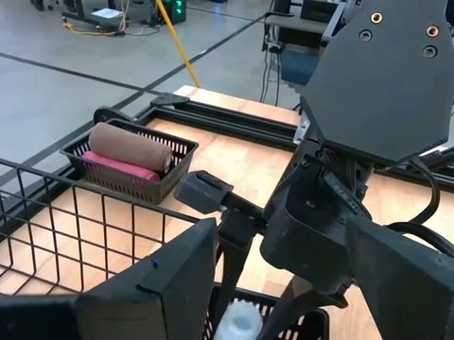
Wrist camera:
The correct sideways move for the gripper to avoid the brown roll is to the right.
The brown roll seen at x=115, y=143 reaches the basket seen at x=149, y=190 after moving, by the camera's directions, 4.6 centimeters to the right, 6.3 centimeters down and 0.1 centimeters back.
